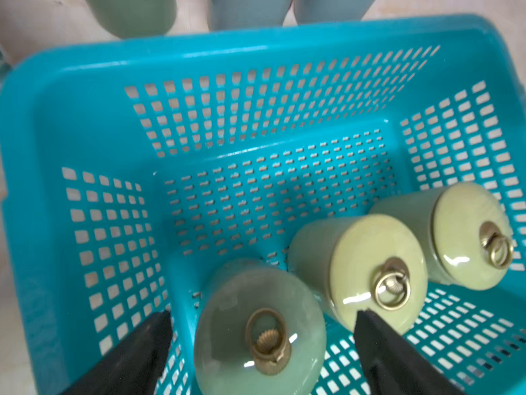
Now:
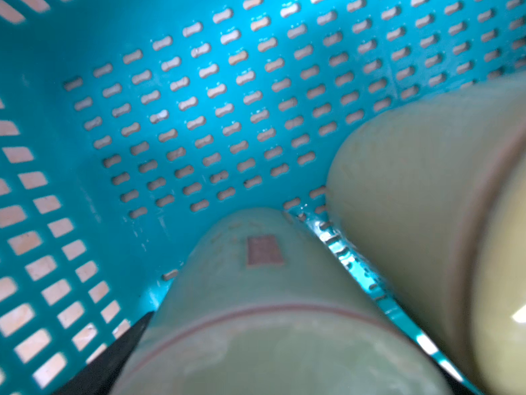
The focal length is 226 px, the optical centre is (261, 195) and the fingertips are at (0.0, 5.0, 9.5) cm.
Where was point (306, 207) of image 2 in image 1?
[279, 258]
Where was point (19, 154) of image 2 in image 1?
[142, 214]
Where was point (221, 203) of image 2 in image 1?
[233, 251]
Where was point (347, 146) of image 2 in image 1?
[301, 230]
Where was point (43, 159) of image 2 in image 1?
[151, 217]
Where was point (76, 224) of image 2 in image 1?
[158, 254]
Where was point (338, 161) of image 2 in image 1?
[296, 237]
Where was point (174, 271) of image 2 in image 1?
[199, 294]
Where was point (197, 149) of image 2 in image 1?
[226, 221]
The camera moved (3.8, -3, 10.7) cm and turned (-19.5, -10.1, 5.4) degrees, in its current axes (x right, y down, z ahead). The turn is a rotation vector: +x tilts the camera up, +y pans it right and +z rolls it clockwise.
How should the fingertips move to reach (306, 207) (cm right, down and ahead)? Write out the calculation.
In image 1: (279, 258)
Lens distortion: small, but non-square pixels can throw off triangulation
Depth by eye ≈ 13.0 cm
Right of the camera = (x - centre x) * depth / focal length = (306 - 261) * 13.0 / 226 = 2.6 cm
Down from the camera = (y - centre y) * depth / focal length = (207 - 195) * 13.0 / 226 = 0.7 cm
From the fingertips = (right, down, depth) - fingertips = (2.6, 0.7, 13.0) - (0.0, 5.0, 9.5) = (2.6, -4.3, 3.5) cm
Is that point where the fingertips would close? no
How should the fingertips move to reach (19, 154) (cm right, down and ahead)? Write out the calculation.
In image 1: (142, 214)
Lens distortion: small
With the camera's turn undone = (142, 214) rotated by (19.5, 10.1, -5.4) degrees = (186, 146)
Disparity in x = 186 - 19 = 167 px
Pixels from centre = 186 - 261 = -75 px
Depth = (focal length * move right - pixels from centre * move ahead) / disparity = (226 * 3.8 - (-75) * 10.7) / 167 = (858.8 - (-802.5)) / 167 = 1661.3 / 167 = 9.9 cm
Right of the camera = (x - centre x) * depth / focal length = (19 - 261) * 9.9 / 226 = -10.6 cm
Down from the camera = (y - centre y) * depth / focal length = (154 - 195) * 9.9 / 226 = -1.8 cm
From the fingertips = (right, down, depth) - fingertips = (-10.6, -1.8, 9.9) - (0.0, 5.0, 9.5) = (-10.6, -6.8, 0.4) cm
Is that point where the fingertips would close? no
